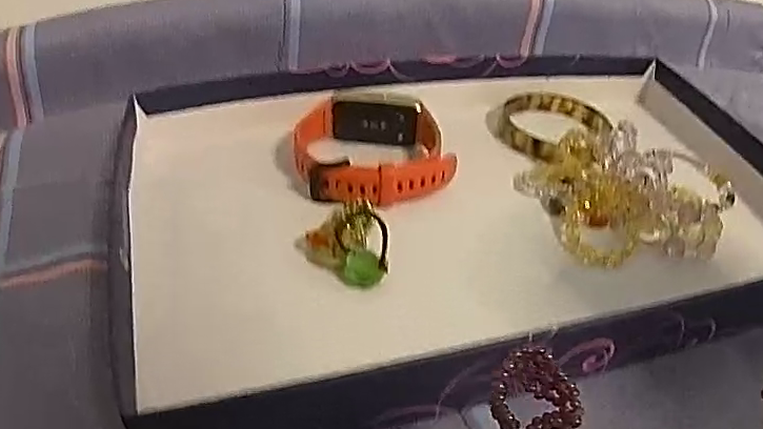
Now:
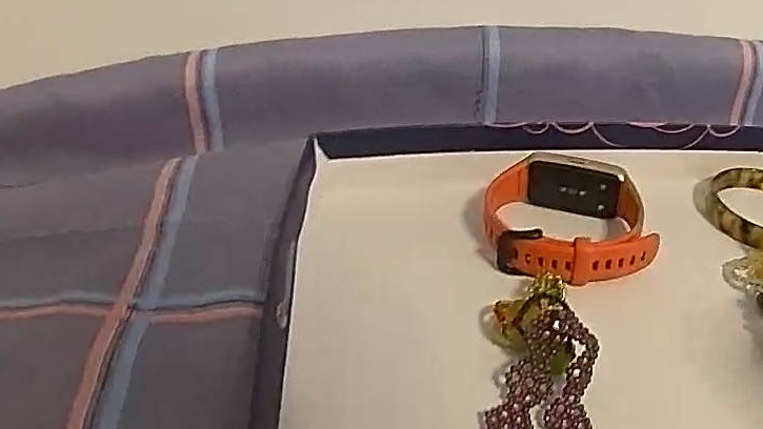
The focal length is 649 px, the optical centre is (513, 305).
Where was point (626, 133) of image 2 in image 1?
[421, 68]
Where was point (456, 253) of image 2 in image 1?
[271, 189]
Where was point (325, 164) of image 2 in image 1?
[145, 121]
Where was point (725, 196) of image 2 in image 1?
[517, 118]
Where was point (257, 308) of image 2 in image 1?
[95, 260]
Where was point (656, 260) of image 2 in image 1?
[454, 178]
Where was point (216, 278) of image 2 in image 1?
[54, 238]
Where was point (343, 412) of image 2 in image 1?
[187, 341]
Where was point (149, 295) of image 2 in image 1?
out of view
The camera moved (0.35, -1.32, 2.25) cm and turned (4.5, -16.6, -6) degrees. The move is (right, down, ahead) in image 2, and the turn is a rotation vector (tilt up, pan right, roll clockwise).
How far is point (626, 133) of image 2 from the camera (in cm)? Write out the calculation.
Match in image 1: (421, 68)
Lens distortion: too large to triangulate
Estimated depth ≈ 29.4 cm
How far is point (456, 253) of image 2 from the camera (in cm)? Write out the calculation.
Match in image 1: (271, 189)
Lens distortion: too large to triangulate
Estimated depth ≈ 25.4 cm
